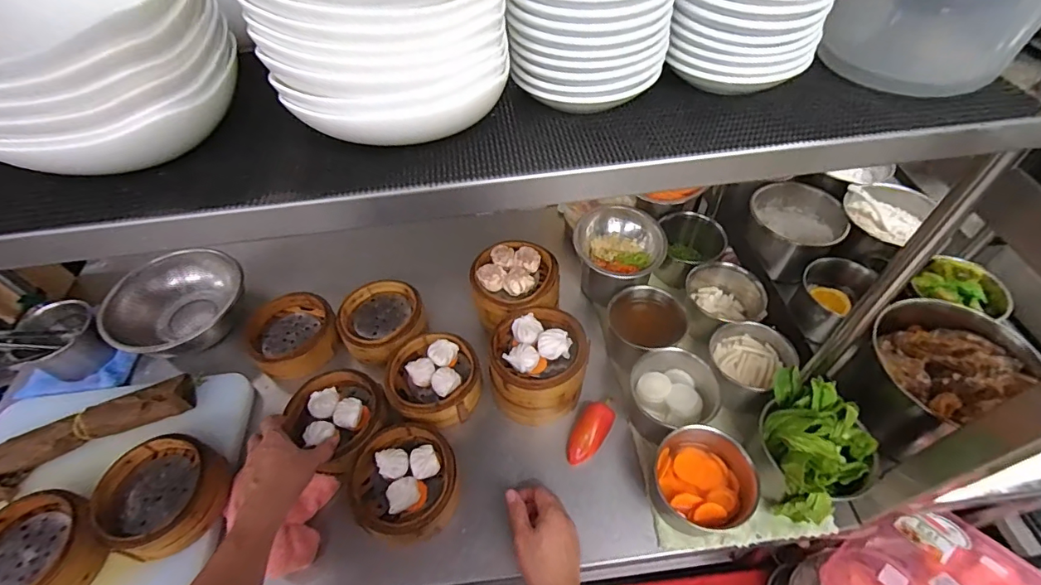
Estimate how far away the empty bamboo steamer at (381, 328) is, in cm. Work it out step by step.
Edges: (336, 322), (427, 322)
Physical size ≈ 15.7 cm
Size in the image = 427 - 336 = 91 px
Focal length ≈ 480 px
Distance from the camera = focal length · physical size / size in the image = 480 · 15.7 / 91 = 82.8 cm
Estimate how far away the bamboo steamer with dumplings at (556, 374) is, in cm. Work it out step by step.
Edges: (539, 307), (539, 424)
Physical size ≈ 18.0 cm
Size in the image = 424 - 307 = 117 px
Distance from the camera = focal length · physical size / size in the image = 480 · 18.0 / 117 = 73.8 cm
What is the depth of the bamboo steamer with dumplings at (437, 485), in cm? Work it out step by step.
Edges: (405, 421), (405, 543)
Physical size ≈ 16.9 cm
Size in the image = 543 - 421 = 122 px
Distance from the camera = focal length · physical size / size in the image = 480 · 16.9 / 122 = 66.5 cm
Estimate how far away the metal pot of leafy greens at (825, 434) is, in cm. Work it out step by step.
Edges: (795, 366), (795, 521)
Physical size ≈ 19.8 cm
Size in the image = 521 - 366 = 155 px
Distance from the camera = focal length · physical size / size in the image = 480 · 19.8 / 155 = 61.3 cm
